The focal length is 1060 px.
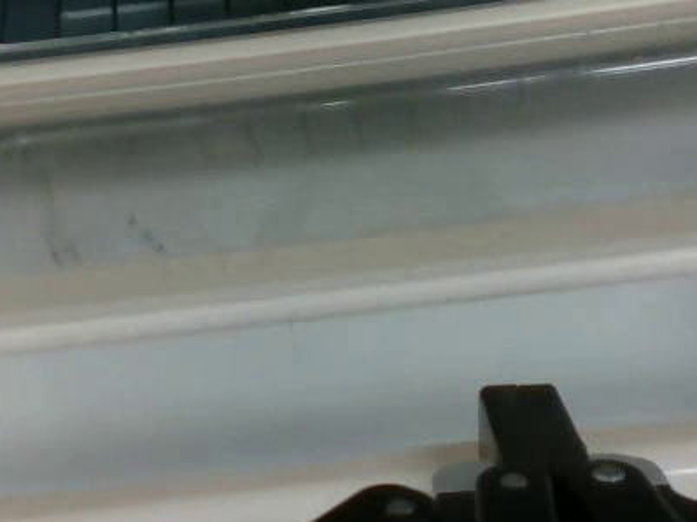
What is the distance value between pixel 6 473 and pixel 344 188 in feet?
0.608

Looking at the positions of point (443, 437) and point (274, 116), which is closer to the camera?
point (443, 437)

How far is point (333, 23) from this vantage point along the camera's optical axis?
1.521ft

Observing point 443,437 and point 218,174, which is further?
point 218,174

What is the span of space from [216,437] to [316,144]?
0.148 meters

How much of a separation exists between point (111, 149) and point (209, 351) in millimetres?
120

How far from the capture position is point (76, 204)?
1.577ft

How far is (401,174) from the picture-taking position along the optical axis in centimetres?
47.3

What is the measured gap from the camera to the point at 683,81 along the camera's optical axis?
487 millimetres

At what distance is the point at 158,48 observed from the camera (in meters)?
0.458

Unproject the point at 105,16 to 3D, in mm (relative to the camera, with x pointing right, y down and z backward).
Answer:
(-107, -108, -479)

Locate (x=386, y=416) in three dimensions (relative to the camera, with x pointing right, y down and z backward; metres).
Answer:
(0.015, 0.060, -0.409)

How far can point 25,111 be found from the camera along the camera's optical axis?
18.41 inches

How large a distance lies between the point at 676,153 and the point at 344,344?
169mm

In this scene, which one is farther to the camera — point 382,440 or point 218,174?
point 218,174

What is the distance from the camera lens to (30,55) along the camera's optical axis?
0.462 meters

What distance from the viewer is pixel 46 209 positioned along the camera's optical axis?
48.1 centimetres

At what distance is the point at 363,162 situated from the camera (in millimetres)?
479

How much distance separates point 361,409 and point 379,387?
0.011 meters

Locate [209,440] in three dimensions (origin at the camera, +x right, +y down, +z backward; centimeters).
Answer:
(-5.4, 7.0, -41.1)

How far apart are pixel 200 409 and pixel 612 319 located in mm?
168
